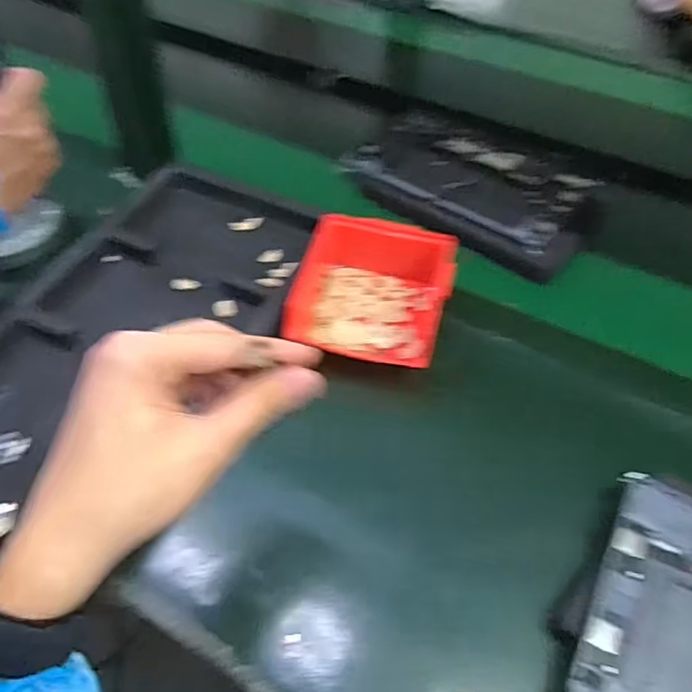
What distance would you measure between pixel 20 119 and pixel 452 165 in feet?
1.475

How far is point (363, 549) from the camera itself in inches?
18.78

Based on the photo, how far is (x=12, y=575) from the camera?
0.759ft

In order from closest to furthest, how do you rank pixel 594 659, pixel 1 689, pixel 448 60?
pixel 1 689
pixel 594 659
pixel 448 60

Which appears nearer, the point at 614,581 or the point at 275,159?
the point at 614,581

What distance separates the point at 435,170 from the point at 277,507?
1.377 ft

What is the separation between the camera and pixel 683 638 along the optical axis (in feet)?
1.181

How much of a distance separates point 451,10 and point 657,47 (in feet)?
1.450

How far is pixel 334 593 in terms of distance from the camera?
0.466 metres

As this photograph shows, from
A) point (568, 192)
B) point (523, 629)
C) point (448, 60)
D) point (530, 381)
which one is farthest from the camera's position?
point (448, 60)

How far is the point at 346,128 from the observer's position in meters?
0.937

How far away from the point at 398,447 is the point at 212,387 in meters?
0.235

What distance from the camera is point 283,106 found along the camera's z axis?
94.9 centimetres

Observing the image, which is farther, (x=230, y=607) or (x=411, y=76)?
(x=411, y=76)

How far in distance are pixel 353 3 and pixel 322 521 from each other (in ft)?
3.345

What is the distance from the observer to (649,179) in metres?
1.012

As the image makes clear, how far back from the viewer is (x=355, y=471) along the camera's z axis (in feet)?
1.617

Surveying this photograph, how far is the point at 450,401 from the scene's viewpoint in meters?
0.504

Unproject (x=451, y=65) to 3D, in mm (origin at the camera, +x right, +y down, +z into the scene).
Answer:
(222, -591, 1192)

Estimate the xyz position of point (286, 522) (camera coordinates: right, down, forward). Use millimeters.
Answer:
(-51, 150, 479)

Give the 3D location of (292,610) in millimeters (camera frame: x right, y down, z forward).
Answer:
(-43, 215, 459)

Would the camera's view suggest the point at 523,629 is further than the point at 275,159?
No

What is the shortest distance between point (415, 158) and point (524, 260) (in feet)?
0.616
